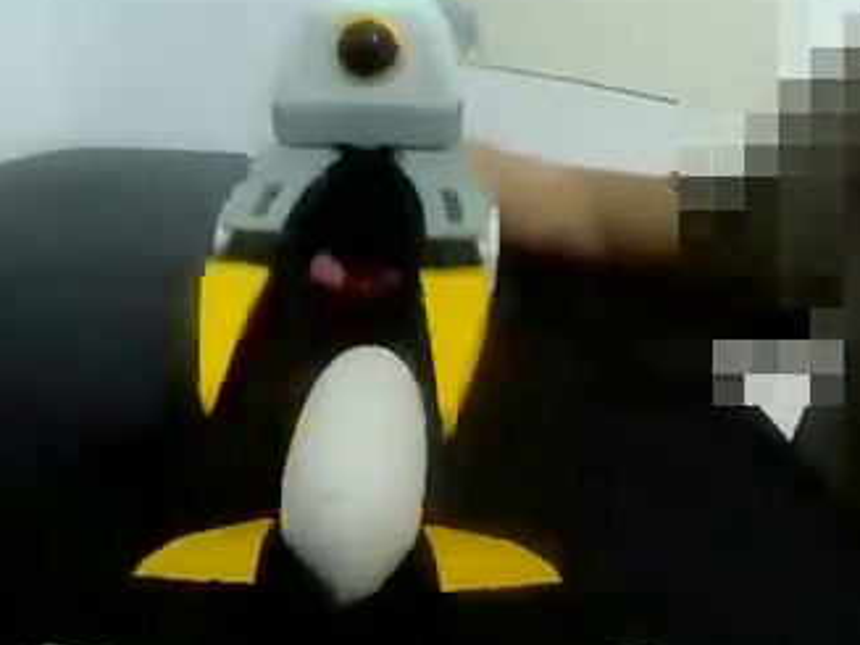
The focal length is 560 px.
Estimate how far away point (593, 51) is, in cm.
68.2
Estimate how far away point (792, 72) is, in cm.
64.1
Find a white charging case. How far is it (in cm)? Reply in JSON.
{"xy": [351, 472], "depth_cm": 9.6}
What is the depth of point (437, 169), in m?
0.203
